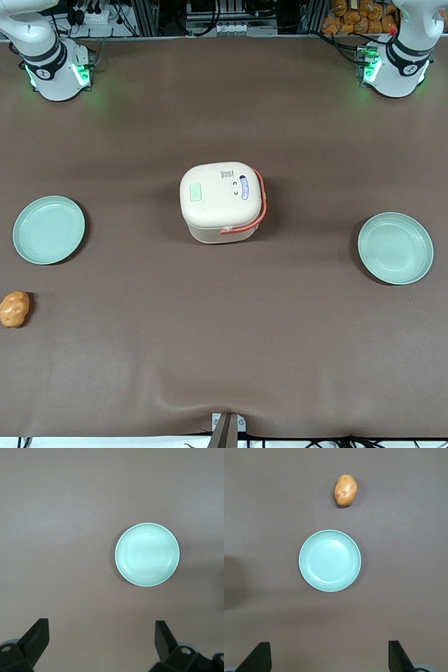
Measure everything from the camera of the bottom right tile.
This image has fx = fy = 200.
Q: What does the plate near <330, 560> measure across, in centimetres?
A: About 20.0 centimetres.
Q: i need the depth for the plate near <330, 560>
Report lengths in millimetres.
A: About 652 millimetres.
